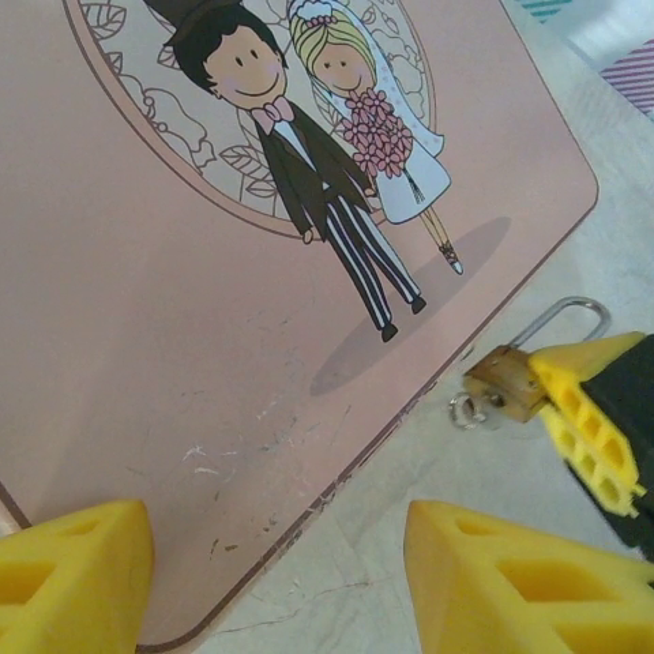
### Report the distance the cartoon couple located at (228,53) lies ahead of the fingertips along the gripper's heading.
7.0cm

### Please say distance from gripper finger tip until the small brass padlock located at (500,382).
15.2cm

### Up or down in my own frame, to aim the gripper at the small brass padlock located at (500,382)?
Down

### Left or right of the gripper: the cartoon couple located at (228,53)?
Left

